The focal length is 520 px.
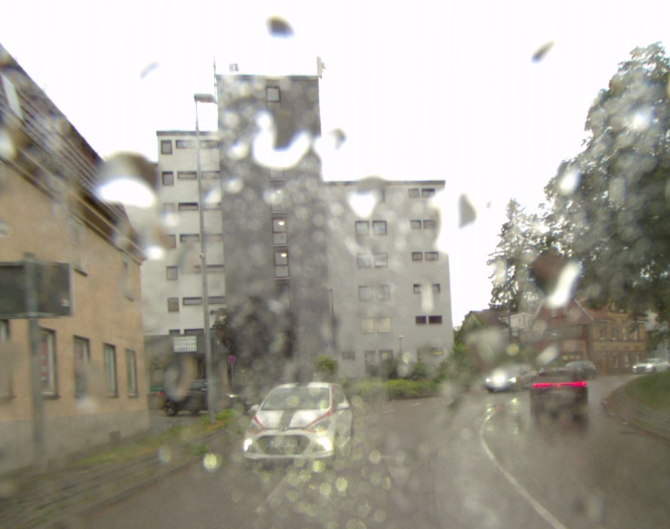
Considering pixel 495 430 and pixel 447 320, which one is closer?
pixel 495 430

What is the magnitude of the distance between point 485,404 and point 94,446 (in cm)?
1608

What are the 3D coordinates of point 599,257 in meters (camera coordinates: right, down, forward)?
(10.04, -0.27, 19.90)

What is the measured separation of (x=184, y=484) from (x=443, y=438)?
7036 mm

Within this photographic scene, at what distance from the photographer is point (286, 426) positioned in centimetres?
893

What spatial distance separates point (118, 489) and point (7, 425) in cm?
393

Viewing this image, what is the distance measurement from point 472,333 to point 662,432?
4749 centimetres

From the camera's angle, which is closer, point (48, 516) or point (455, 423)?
point (48, 516)

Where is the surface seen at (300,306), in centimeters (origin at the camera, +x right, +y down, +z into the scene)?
(-271, 356, 4393)

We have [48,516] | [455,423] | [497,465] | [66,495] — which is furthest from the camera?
[455,423]

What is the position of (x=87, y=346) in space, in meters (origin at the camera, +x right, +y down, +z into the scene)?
(-6.33, 2.14, 13.74)

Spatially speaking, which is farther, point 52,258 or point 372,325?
point 372,325

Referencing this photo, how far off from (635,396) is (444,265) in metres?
28.5

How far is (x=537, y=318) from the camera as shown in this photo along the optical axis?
58175mm

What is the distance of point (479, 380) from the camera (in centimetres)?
3209

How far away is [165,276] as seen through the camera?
4694cm

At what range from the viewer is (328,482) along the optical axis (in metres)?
8.02

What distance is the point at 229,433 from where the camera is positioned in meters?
13.7

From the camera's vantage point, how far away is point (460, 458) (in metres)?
9.72

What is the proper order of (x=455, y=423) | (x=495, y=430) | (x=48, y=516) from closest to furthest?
(x=48, y=516) < (x=495, y=430) < (x=455, y=423)

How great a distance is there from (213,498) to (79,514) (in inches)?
69.9

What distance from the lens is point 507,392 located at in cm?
2842

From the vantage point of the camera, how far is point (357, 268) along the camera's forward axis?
4548cm
